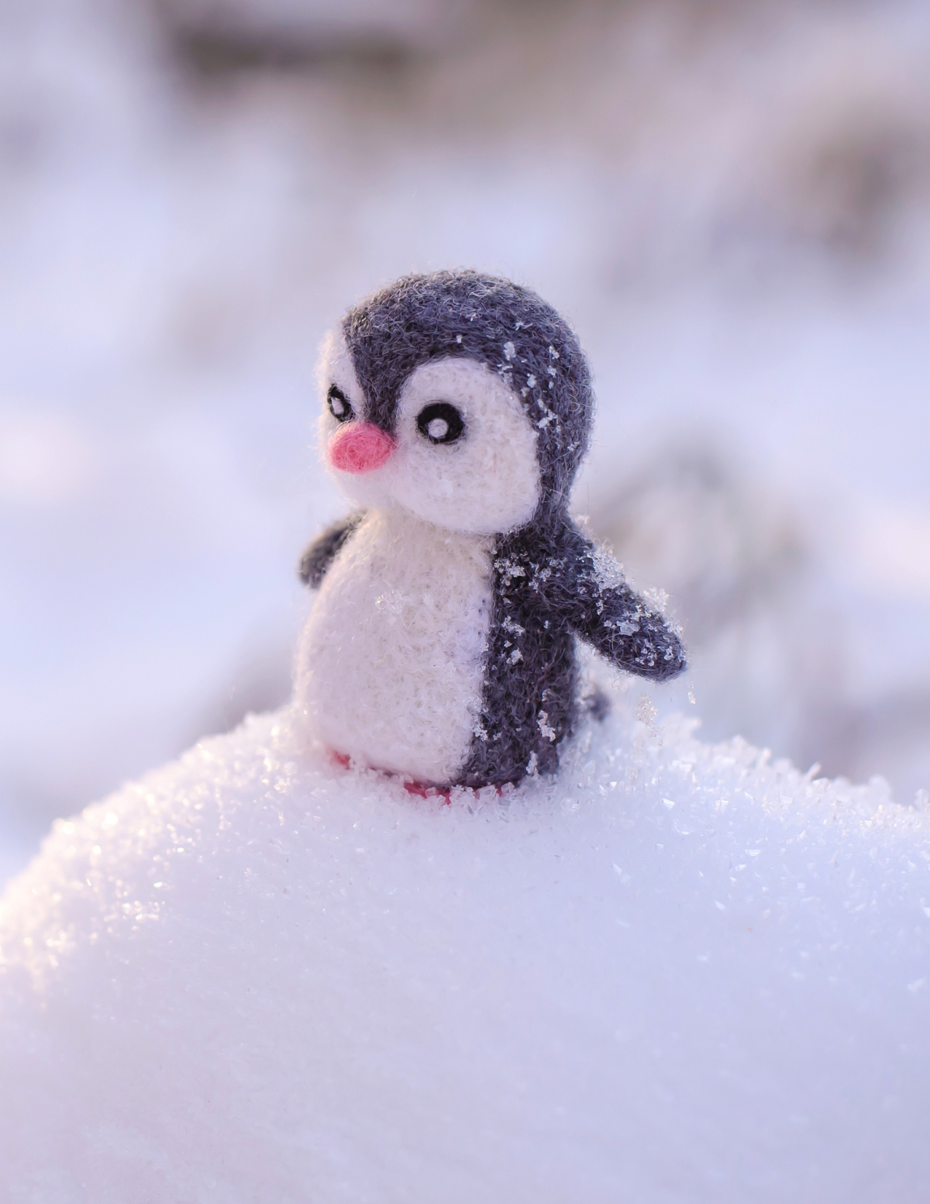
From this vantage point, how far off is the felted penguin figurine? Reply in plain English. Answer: The depth is 16.7 cm.
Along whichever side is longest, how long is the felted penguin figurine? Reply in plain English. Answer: Around 6.7 cm long.
